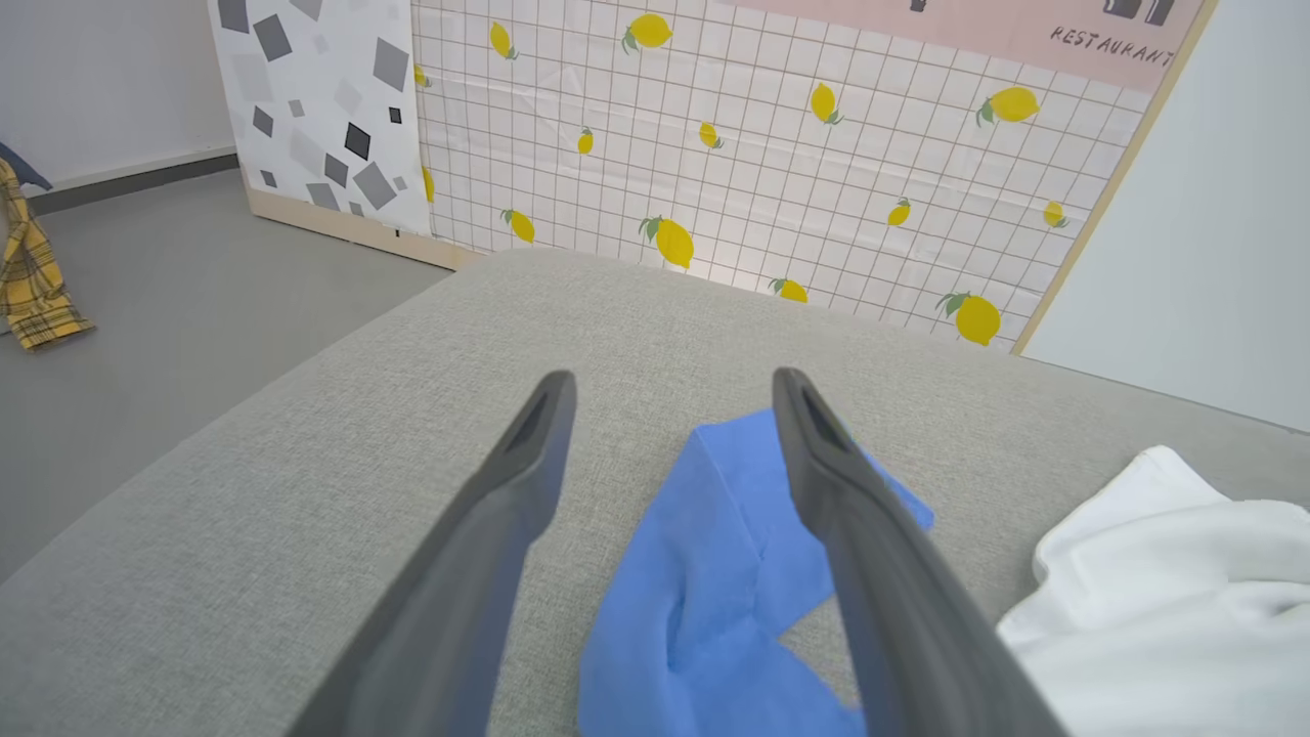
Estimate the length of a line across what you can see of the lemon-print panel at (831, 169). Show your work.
Physical span: about 124.4 cm
Endpoints: (412, 90), (1086, 218)
Apparent span = sqrt((1086 - 412)^2 + (218 - 90)^2) = 686 px
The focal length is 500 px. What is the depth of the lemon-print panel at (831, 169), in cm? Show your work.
Depth = focal length * physical span / apparent span = 500 * 124.4 / 686 = 90.7 cm
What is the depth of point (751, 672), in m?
0.181
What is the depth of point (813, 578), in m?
0.218
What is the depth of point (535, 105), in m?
0.941
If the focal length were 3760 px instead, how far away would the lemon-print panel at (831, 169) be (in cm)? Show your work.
Depth = focal length * physical span / apparent span = 3760 * 124.4 / 686 = 681.8 cm
